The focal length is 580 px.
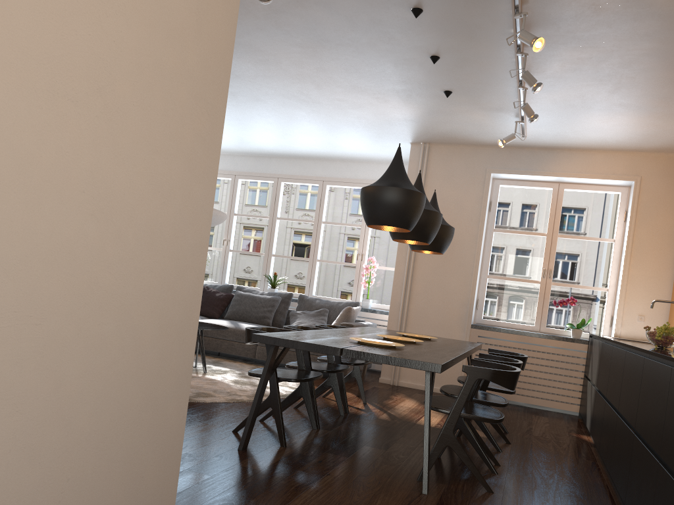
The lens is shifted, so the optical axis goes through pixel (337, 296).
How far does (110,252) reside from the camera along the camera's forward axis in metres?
1.32

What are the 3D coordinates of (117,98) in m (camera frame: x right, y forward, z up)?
(-0.48, 1.28, 0.43)

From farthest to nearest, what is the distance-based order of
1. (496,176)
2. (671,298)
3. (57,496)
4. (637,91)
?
(496,176)
(671,298)
(637,91)
(57,496)

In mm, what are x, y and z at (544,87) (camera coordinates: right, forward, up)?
(1635, 4583, 1648)

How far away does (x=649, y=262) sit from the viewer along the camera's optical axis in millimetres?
5882

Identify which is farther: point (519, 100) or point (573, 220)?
point (573, 220)

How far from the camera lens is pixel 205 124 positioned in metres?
1.61

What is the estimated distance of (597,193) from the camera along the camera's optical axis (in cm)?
5306

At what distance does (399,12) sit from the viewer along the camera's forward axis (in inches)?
146

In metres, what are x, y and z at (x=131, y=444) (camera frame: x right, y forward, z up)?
(-0.52, 1.48, -0.38)

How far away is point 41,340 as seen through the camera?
116cm

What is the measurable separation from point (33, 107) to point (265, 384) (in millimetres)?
2498

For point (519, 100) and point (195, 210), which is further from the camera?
point (519, 100)

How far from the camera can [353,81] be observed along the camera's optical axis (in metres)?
5.01

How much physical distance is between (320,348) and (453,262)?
3.66m

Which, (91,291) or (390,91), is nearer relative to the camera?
(91,291)

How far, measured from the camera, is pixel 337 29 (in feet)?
13.3

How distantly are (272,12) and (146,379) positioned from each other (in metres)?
3.22

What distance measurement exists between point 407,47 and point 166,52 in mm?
3161

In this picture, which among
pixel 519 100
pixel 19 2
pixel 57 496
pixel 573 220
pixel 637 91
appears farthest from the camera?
pixel 573 220

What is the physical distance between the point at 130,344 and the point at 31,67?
2.13 ft

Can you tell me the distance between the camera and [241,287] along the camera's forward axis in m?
7.79

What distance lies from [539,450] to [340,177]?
4.82 meters
